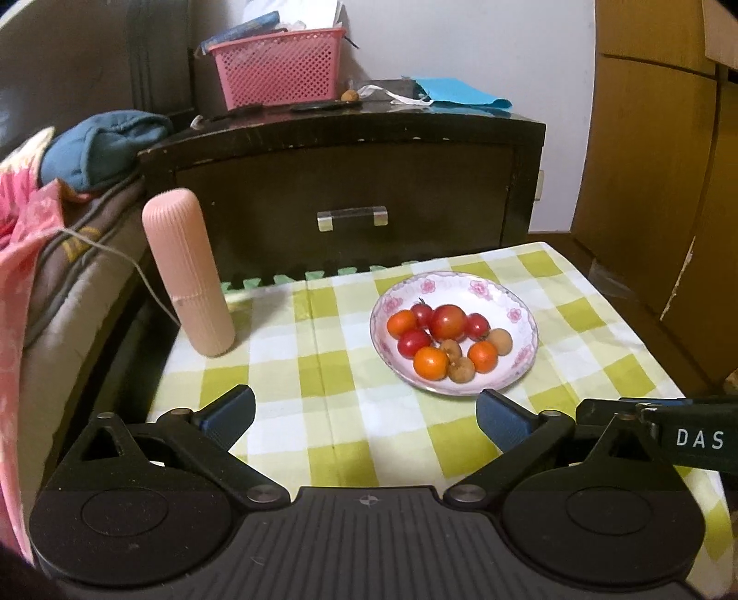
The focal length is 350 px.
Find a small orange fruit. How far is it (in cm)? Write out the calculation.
Location: (401, 321)
Opposite edges: (388, 331), (413, 315)
Span in the image = sqrt((413 - 388)^2 + (331 - 315)^2) = 30 px
True span: about 3.2 cm
Distance = focal length * true span / span in the image = 350 * 3.2 / 30 = 37.3 cm
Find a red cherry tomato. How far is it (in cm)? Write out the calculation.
Location: (413, 340)
Opposite edges: (399, 352), (426, 332)
Span in the image = sqrt((426 - 399)^2 + (352 - 332)^2) = 34 px
True span: about 3.4 cm
Distance = focal length * true span / span in the image = 350 * 3.4 / 34 = 35.0 cm
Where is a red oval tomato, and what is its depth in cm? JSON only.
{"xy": [424, 313], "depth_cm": 38.0}
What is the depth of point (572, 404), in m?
0.307
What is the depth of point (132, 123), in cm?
36.4
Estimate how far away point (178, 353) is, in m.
0.377
